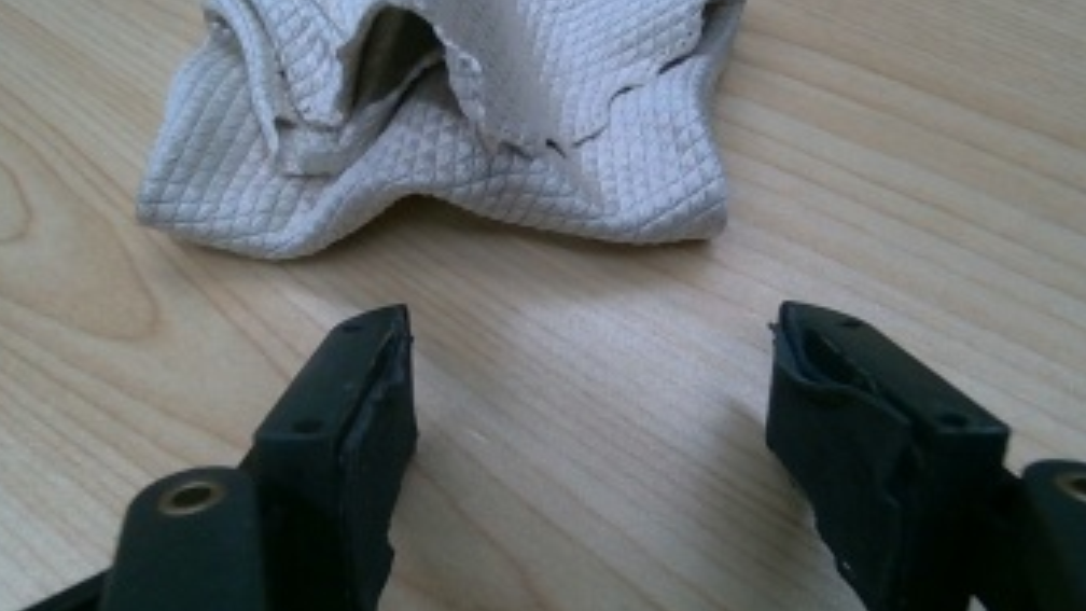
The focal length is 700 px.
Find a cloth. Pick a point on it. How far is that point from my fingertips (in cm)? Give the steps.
Where the fingertips would meet: pixel (586, 358), depth ≈ 11.2 cm
Cloth: pixel (476, 95), depth ≈ 9.1 cm
Ahead = object depth - fingertip depth = 9.1 - 11.2 = -2.1 cm
Right of the fingertips ≈ -1.6 cm
Down from the fingertips ≈ -3.5 cm
Straight-line distance = √(ahead² + right² + down²) = √((-2.1)² + (-1.6)² + (-3.5)²) = 4.4 cm
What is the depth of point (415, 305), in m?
0.120
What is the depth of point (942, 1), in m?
0.162
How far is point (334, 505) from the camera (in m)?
0.065
